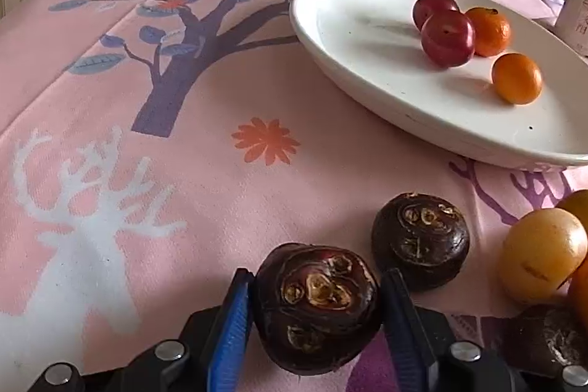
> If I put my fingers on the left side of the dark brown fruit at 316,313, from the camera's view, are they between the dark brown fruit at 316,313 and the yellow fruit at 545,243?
no
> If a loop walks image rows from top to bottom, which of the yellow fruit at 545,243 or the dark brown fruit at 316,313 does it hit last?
the dark brown fruit
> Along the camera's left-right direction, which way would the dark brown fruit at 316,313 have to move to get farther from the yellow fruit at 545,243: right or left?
left
